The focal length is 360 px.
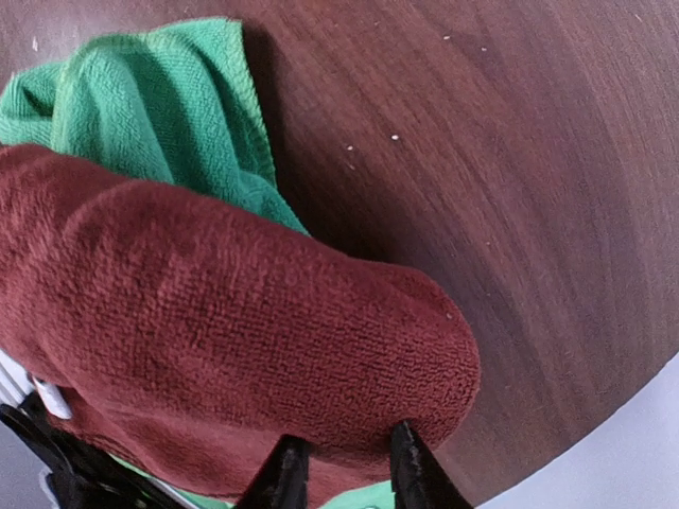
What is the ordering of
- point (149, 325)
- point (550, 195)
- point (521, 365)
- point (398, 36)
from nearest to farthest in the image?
point (149, 325)
point (398, 36)
point (550, 195)
point (521, 365)

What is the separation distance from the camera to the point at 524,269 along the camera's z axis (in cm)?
15.2

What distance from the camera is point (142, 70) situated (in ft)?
0.296

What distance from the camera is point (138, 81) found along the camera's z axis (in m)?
0.089

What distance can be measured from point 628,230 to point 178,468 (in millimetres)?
241

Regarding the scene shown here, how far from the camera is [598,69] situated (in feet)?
0.416

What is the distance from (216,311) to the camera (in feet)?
0.229

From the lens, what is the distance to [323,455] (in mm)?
84

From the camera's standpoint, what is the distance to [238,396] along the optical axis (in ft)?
0.239

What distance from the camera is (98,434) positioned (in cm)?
11.4

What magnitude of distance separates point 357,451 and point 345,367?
2.7 centimetres

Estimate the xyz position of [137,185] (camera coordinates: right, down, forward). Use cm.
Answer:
(-4.9, -1.6, 7.4)

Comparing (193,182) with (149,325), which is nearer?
(149,325)

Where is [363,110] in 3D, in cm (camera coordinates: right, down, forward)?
(0.7, -5.4, 12.9)

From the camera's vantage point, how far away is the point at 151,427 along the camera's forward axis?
0.102m

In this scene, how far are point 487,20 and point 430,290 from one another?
11.4 centimetres

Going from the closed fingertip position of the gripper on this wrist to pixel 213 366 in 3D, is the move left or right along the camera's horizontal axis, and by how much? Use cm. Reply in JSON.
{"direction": "left", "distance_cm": 2.9}

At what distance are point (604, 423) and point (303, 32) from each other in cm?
29.7

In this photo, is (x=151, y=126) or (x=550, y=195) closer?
(x=151, y=126)

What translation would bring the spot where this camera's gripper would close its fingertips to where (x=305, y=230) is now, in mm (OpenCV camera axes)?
(-16, -63, 40)

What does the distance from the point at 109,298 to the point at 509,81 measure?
0.514 feet

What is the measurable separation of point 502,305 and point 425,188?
0.220 feet

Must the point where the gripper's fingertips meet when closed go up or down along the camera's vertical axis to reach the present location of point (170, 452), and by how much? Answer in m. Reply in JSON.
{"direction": "down", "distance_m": 0.021}

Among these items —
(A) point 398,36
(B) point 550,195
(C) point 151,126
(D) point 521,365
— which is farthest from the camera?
(D) point 521,365

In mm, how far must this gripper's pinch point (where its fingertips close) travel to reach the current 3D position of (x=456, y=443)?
120

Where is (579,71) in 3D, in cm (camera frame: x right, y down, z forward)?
(10.9, -8.4, 12.7)
